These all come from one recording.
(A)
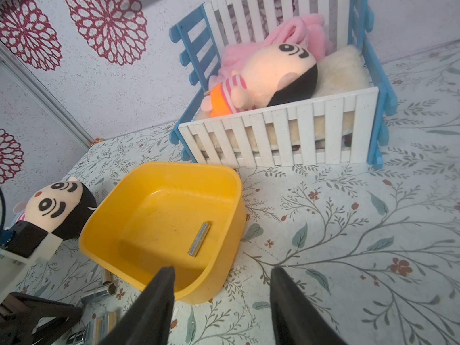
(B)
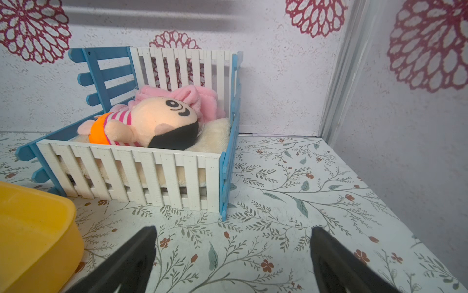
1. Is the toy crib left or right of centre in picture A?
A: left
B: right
B
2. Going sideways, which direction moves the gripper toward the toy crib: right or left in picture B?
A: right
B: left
B
